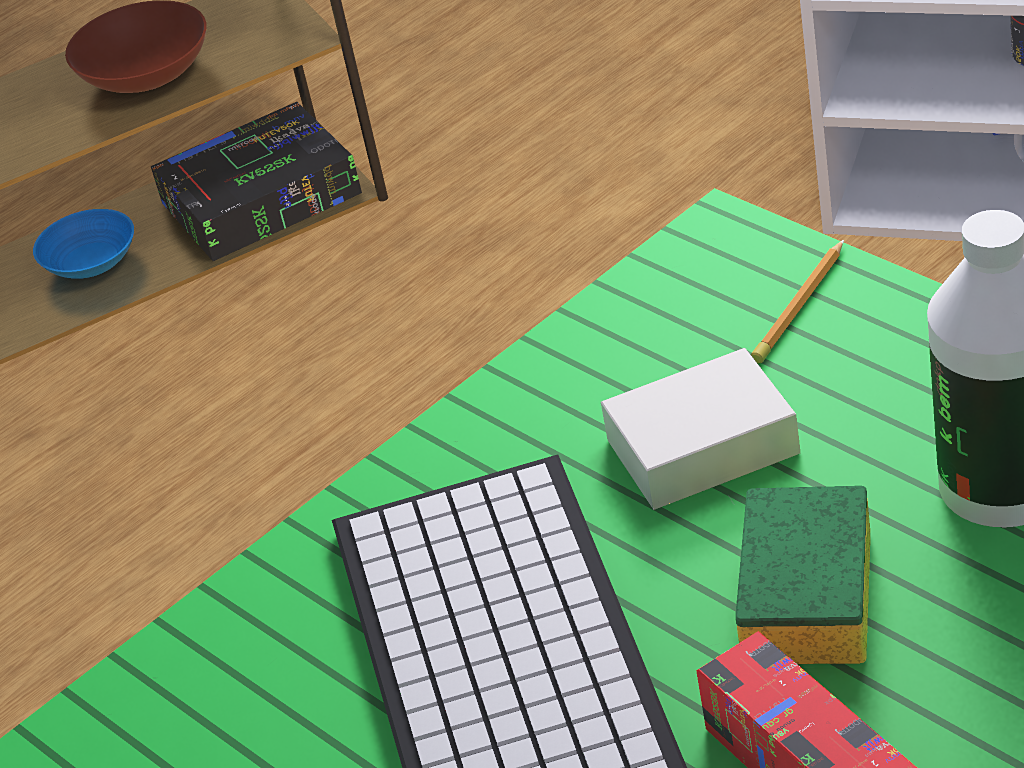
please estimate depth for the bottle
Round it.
120 cm
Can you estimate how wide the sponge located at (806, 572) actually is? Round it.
6 cm
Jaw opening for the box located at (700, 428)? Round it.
9 cm
